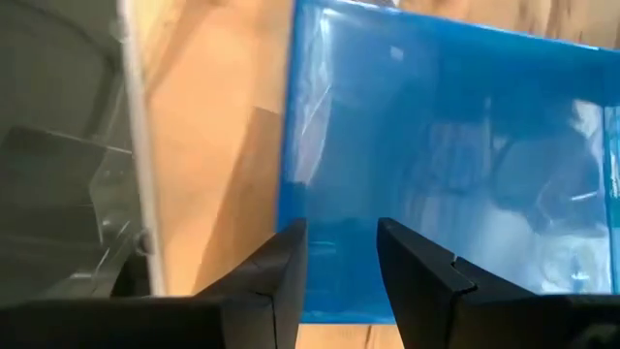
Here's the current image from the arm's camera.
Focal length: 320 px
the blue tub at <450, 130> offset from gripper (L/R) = Right 5.3 centimetres
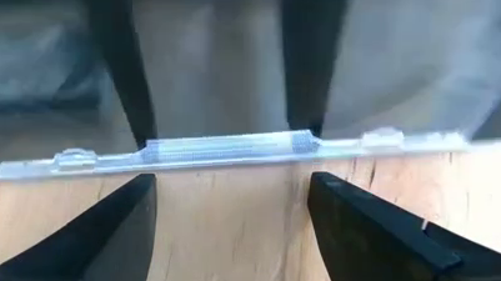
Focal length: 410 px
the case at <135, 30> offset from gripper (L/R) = Left 2.4 centimetres
